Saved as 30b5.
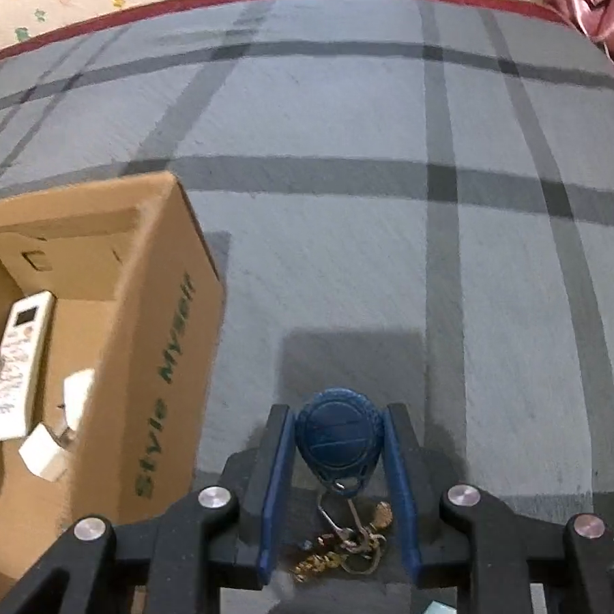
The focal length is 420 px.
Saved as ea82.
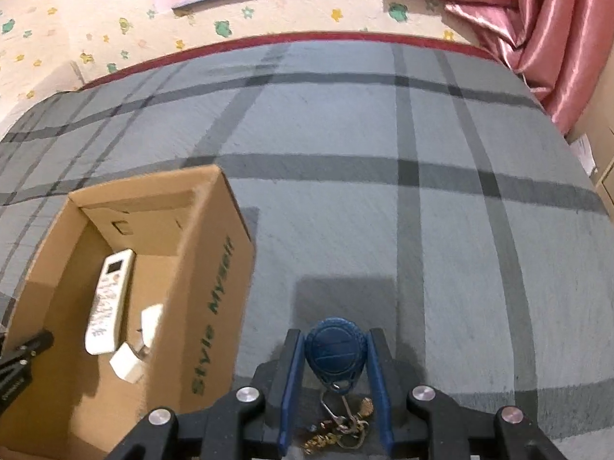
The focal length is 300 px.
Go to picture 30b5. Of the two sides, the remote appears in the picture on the left.
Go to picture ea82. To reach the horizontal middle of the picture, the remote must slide right.
